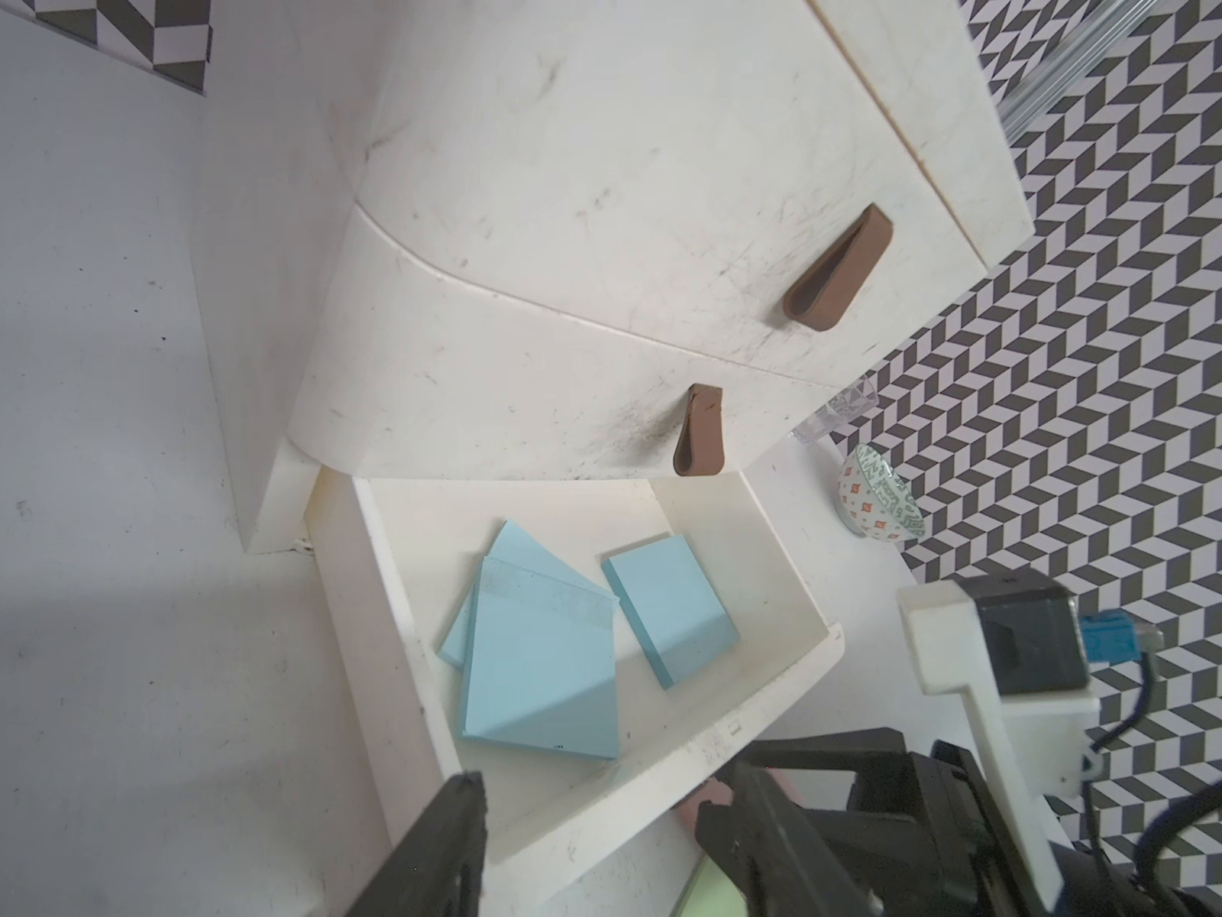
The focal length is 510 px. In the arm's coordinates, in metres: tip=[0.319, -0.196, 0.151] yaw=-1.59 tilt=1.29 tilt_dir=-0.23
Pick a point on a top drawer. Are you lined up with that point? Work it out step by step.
Top drawer: at (623, 160)
Where the gripper would land if lowered straight down: (366, 883)
Offset right in the image: about -0.034 m (measured parallel to the ground, though from here the point appears right of the landing spot)
Offset up in the image: about 0.093 m
Image right, in the arm's axes = (cos(yaw), sin(yaw)) = (cos(-1.59), sin(-1.59)) = (-0.019, -1.000)
Image up, in the arm's axes = (-sin(yaw), cos(yaw)) = (1.000, -0.019)
Move = offset right * image right + offset up * image up = -0.034 * (-0.019, -1.000) + 0.093 * (1.000, -0.019) = (0.094, 0.032) m
New position = tip + move = (0.319, -0.196) + (0.094, 0.032) = (0.413, -0.164) m
Length of the move = sqrt(0.094^2 + 0.032^2) = 0.099 m
Lined up (within 0.02 m)? 0.099 >= 0.02, so no
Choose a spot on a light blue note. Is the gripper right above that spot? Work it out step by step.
Light blue note: at (684, 628)
Where the gripper would land if lowered straight down: (366, 883)
Offset right in the image: about 0.151 m
Offset up in the image: about 0.129 m
Image right, in the arm's axes = (cos(yaw), sin(yaw)) = (cos(-1.59), sin(-1.59)) = (-0.019, -1.000)
Image up, in the arm's axes = (-sin(yaw), cos(yaw)) = (1.000, -0.019)
Move = offset right * image right + offset up * image up = 0.151 * (-0.019, -1.000) + 0.129 * (1.000, -0.019) = (0.126, -0.153) m
New position = tip + move = (0.319, -0.196) + (0.126, -0.153) = (0.445, -0.349) m
Length of the move = sqrt(0.126^2 + (-0.153)^2) = 0.198 m
Lined up (within 0.02 m)? 0.198 >= 0.02, so no
